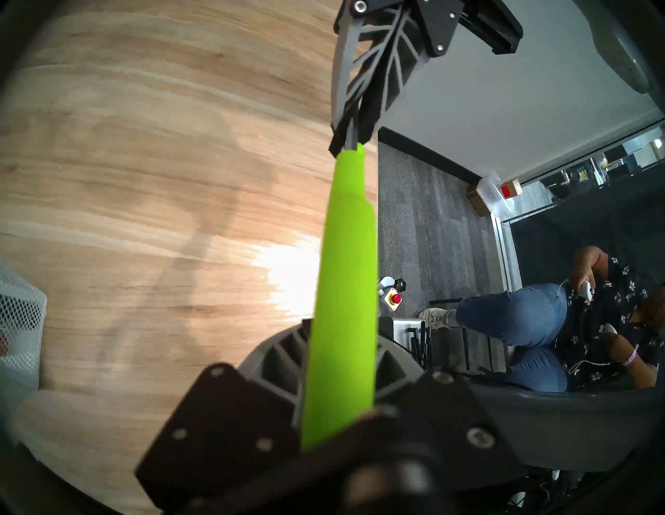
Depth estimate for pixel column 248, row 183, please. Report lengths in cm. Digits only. 22
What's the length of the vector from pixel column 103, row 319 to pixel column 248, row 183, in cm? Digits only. 15
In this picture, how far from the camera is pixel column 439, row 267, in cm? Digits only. 149
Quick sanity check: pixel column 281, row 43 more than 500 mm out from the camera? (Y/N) N
